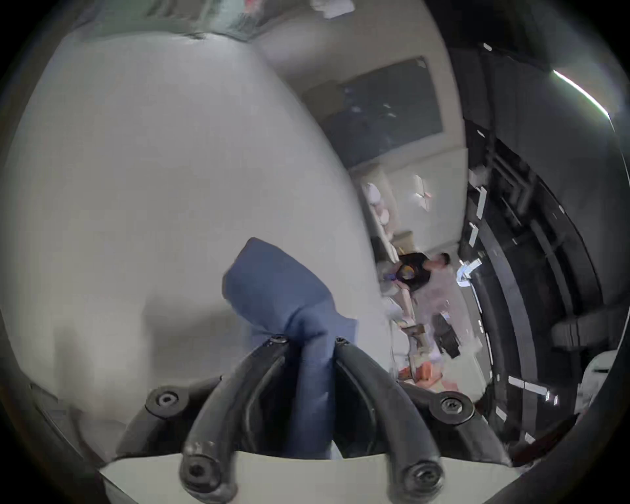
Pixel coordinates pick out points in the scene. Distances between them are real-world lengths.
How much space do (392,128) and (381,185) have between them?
107.0cm

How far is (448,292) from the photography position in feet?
18.97

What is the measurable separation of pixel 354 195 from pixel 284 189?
1.07 meters

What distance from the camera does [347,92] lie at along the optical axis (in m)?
1.98

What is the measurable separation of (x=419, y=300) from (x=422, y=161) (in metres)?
5.53

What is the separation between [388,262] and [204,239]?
85.28 inches

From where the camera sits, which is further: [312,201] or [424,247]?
[424,247]

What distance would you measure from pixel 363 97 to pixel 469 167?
2760mm

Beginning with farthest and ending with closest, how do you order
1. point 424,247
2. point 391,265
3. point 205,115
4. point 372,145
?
point 424,247 > point 372,145 > point 391,265 > point 205,115

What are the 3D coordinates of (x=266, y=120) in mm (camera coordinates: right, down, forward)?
(-145, -389, 453)

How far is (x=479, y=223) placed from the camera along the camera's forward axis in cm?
303.3

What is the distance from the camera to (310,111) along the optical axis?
153.0 cm

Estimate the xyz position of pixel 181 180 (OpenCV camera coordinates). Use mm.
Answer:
(-170, -90, 186)

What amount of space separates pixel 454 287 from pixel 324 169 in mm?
7264

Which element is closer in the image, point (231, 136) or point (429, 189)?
point (231, 136)

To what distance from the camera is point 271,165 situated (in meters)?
0.40

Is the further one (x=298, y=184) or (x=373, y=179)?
(x=373, y=179)

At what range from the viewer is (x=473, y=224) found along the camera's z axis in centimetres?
320.6

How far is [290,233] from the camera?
38.8cm

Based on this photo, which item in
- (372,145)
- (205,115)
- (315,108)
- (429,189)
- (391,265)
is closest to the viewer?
(205,115)

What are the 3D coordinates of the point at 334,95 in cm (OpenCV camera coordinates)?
(19.1, -158.9, 145.9)

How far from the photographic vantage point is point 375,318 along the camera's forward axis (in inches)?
32.81

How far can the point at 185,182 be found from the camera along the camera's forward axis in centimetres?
19.2
